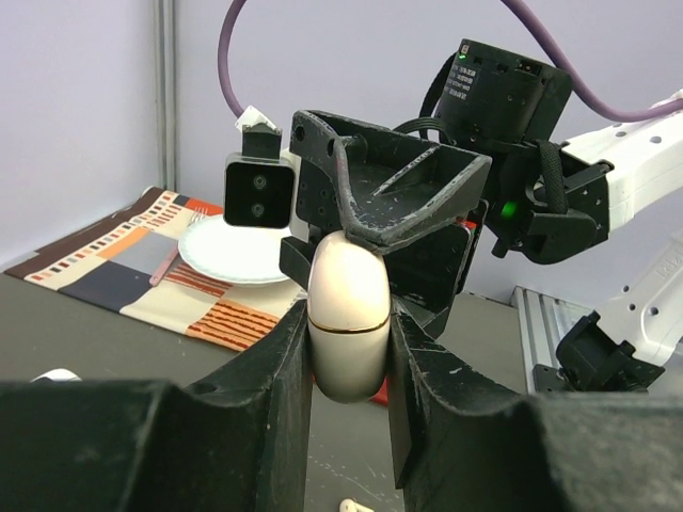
How far is pixel (49, 185) from pixel (15, 372)?
A) 15.0 centimeters B) 30.9 centimeters

B

How far from the camera would you say pixel (354, 181) is?
A) 4.4 centimeters B) 31.3 centimeters C) 16.2 centimeters D) 8.4 centimeters

C

Between pixel (49, 185) and pixel (15, 372), which is further from where the shot was taken?
A) pixel (15, 372) B) pixel (49, 185)

B

How far is pixel (94, 267) from pixel (162, 184)?
A) 32.1 centimeters B) 14.7 centimeters

A

Need the farther of pixel (162, 184) and pixel (602, 62) from the camera.
A) pixel (162, 184) B) pixel (602, 62)

A

